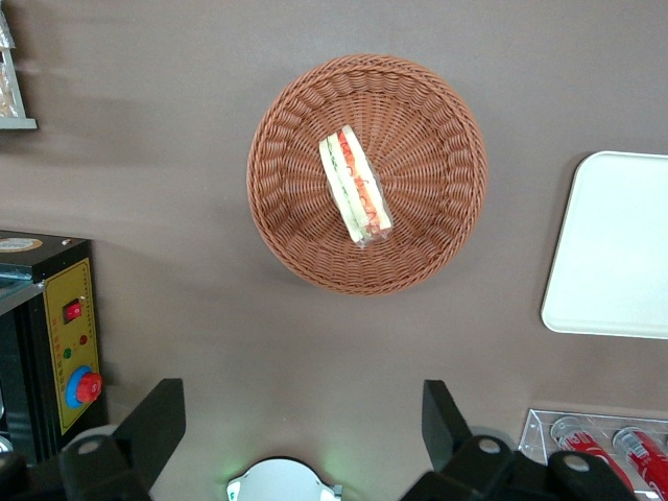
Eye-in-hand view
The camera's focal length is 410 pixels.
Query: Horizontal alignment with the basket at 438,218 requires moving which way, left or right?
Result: Going by the photo, right.
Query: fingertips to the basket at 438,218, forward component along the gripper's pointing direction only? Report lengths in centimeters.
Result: That'd be 39.3 cm.
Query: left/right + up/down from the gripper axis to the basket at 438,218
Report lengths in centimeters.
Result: It's 15.2 cm right and 3.8 cm up in the gripper's frame.
